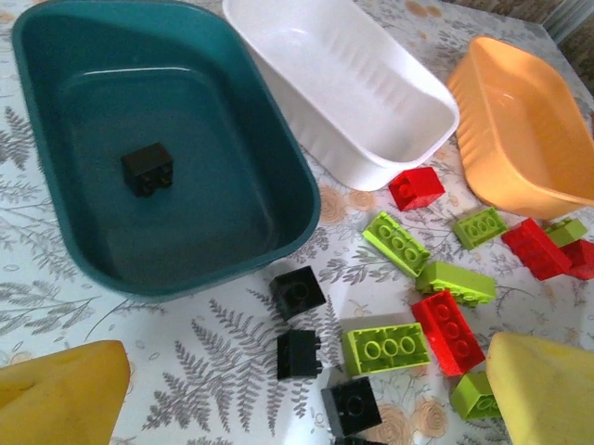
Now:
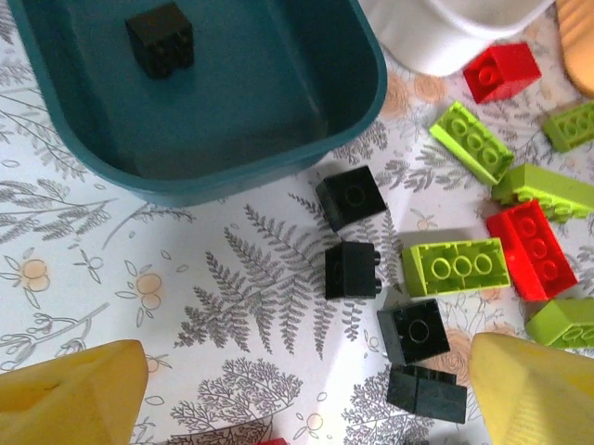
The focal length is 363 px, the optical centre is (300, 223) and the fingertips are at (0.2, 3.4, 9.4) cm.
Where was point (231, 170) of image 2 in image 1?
[201, 276]
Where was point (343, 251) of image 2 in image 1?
[290, 338]
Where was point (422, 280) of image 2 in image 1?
[357, 360]
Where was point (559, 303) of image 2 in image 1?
[470, 377]
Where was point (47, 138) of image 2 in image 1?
[46, 245]
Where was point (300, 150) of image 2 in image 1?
[254, 260]
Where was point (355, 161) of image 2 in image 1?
[302, 260]
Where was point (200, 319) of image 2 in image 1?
[167, 402]
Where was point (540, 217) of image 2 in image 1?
[452, 304]
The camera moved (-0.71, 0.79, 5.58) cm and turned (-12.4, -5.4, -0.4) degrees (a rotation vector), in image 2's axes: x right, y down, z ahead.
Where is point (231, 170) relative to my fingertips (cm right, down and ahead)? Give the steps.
Match in image 1: (201, 276)
Lens distortion: small
Corrected for the turn = (201, 276) rotated by (12.4, 5.4, 0.4) degrees = (238, 196)
Parallax in y = 196 - 170 = 26 px
Pixels from centre = 196 - 223 = -27 px
Depth = (focal length · move down - pixels from centre · move ahead) / parallax = (363 · 0.79 - (-27) · 5.58) / 26 = (286.77 - (-150.66)) / 26 = 437.43 / 26 = 16.8 cm
Right of the camera = (x - centre x) · depth / focal length = (231 - 300) · 16.8 / 363 = -3.2 cm
Down from the camera = (y - centre y) · depth / focal length = (170 - 223) · 16.8 / 363 = -2.5 cm
Offset = (right, down, depth) - fingertips = (-3.2, -2.5, 16.8) - (0.2, 3.4, 9.4) = (-3.4, -5.9, 7.4) cm
Between the fingers? no
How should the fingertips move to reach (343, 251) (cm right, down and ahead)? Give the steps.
Match in image 1: (290, 338)
Lens distortion: small
Corrected for the turn = (290, 338) rotated by (12.4, 5.4, 0.4) degrees = (324, 256)
Parallax in x = 324 - 343 = -19 px
Pixels from centre = 324 - 300 = 24 px
Depth = (focal length · move right - pixels from centre · move ahead) / parallax = (363 · (-0.71) - 24 · 5.58) / (-19) = (-257.73 - 133.92) / (-19) = -391.65 / (-19) = 20.6 cm
Right of the camera = (x - centre x) · depth / focal length = (343 - 300) · 20.6 / 363 = 2.4 cm
Down from the camera = (y - centre y) · depth / focal length = (251 - 223) · 20.6 / 363 = 1.6 cm
Offset = (right, down, depth) - fingertips = (2.4, 1.6, 20.6) - (0.2, 3.4, 9.4) = (2.2, -1.8, 11.2) cm
Between the fingers? no
